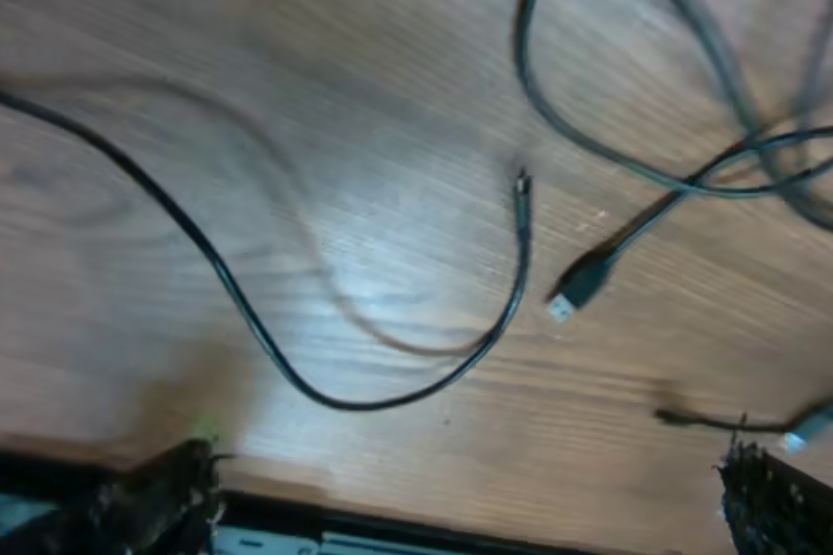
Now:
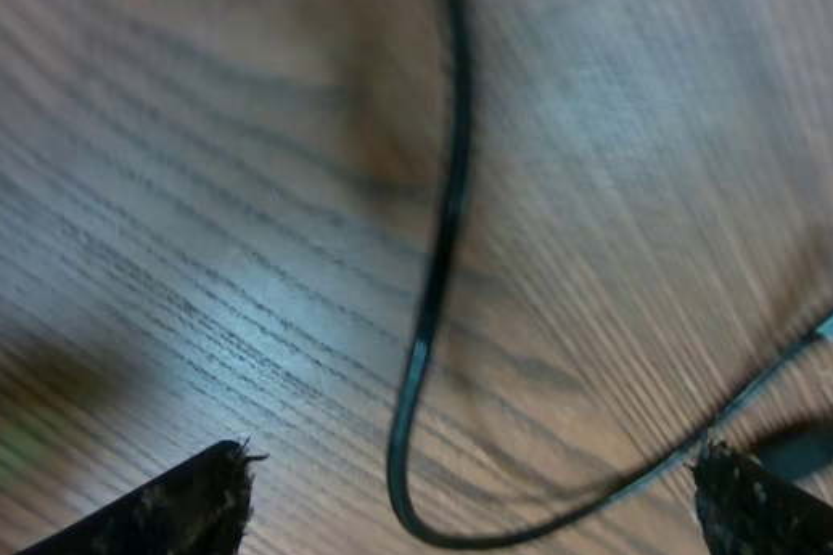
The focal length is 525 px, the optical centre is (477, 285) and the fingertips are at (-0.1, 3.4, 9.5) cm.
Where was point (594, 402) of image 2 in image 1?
[440, 302]
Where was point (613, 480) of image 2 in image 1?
[484, 335]
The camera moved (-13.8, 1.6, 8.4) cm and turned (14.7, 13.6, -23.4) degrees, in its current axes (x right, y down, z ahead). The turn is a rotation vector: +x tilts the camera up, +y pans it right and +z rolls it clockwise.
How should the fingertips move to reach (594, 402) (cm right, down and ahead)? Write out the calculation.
Match in image 1: (440, 302)
Lens distortion: small
Corrected for the turn = (440, 302) rotated by (-14.7, -13.6, 23.4) degrees = (276, 397)
Parallax in x = 276 − 594 = -318 px
Pixels from centre = 276 − 477 = -201 px
Depth = (focal length × move right − pixels from centre × move ahead) ÷ parallax = (525 × (-13.8) − (-201) × 8.4) ÷ (-318) = (-7245 − (-1688.4)) ÷ (-318) = -5556.6 ÷ (-318) = 17.5 cm
Right of the camera = (x − centre x) × depth ÷ focal length = (594 − 477) × 17.5 ÷ 525 = 3.9 cm
Down from the camera = (y − centre y) × depth ÷ focal length = (402 − 285) × 17.5 ÷ 525 = 3.9 cm
From the fingertips = (right, down, depth) − fingertips = (3.9, 3.9, 17.5) − (-0.1, 3.4, 9.5) = (4.0, 0.5, 8.0) cm
Between the fingers? no
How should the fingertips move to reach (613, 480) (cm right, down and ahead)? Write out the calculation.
Match in image 1: (484, 335)
Lens distortion: small
Corrected for the turn = (484, 335) rotated by (-14.7, -13.6, 23.4) degrees = (305, 450)
Parallax in x = 305 − 613 = -308 px
Pixels from centre = 305 − 477 = -172 px
Depth = (focal length × move right − pixels from centre × move ahead) ÷ parallax = (525 × (-13.8) − (-172) × 8.4) ÷ (-308) = (-7245 − (-1444.8)) ÷ (-308) = -5800.2 ÷ (-308) = 18.8 cm
Right of the camera = (x − centre x) × depth ÷ focal length = (613 − 477) × 18.8 ÷ 525 = 4.9 cm
Down from the camera = (y − centre y) × depth ÷ focal length = (480 − 285) × 18.8 ÷ 525 = 7.0 cm
From the fingertips = (right, down, depth) − fingertips = (4.9, 7.0, 18.8) − (-0.1, 3.4, 9.5) = (5.0, 3.6, 9.3) cm
Between the fingers? no
